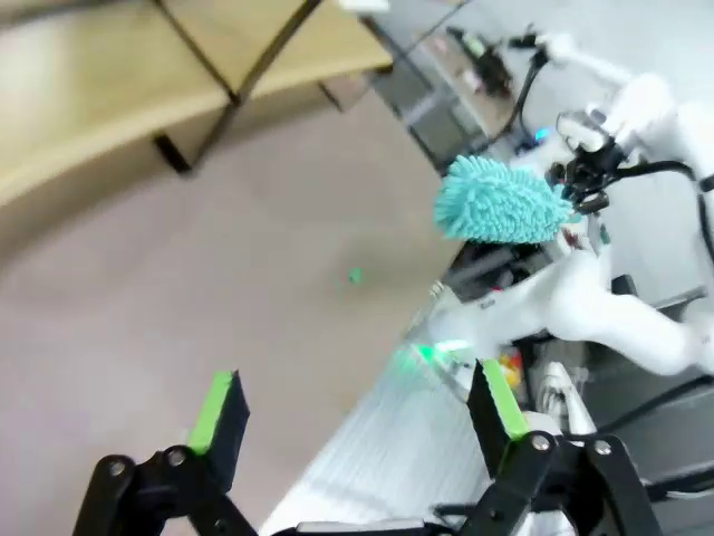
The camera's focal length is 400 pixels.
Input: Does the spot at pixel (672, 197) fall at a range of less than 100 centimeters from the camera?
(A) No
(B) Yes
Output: (A) No
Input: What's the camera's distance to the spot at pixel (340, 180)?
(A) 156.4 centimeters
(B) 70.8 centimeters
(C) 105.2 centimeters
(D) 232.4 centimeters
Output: (B) 70.8 centimeters
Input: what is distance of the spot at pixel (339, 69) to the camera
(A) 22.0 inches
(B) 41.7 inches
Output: (A) 22.0 inches
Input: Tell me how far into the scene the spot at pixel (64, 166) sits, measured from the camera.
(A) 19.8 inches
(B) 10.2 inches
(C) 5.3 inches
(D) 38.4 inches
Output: (B) 10.2 inches
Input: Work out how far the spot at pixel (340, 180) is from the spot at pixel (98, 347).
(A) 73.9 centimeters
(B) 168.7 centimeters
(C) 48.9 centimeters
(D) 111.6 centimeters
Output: (C) 48.9 centimeters
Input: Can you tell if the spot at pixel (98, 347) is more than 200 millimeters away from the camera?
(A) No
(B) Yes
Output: (B) Yes
